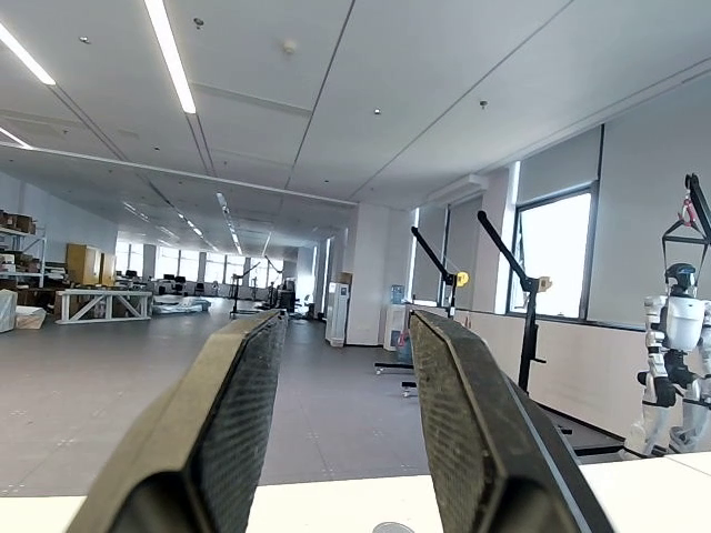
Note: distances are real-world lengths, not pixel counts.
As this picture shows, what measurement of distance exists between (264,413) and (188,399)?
25mm

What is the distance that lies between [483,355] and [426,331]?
17mm

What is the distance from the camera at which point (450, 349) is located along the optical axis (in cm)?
7.1

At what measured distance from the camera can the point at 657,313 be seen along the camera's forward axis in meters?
1.71

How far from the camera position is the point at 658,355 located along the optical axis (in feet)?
5.55

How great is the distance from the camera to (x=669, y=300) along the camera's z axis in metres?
1.69

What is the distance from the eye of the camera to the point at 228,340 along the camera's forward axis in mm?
72

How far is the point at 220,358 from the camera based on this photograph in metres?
0.07

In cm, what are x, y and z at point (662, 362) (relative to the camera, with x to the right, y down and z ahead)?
(153.5, 35.9, 168.2)

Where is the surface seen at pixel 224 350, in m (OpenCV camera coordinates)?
(-0.027, 0.012, 0.070)

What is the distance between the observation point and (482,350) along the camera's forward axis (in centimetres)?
7.1

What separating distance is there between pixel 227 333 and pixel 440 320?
5.1cm

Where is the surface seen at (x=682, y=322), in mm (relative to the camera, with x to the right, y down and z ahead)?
(1610, 157, 1654)

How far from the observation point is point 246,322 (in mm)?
80

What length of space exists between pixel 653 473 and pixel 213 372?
87.5cm

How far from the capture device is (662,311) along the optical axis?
5.569ft

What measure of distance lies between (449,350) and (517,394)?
0.01 m
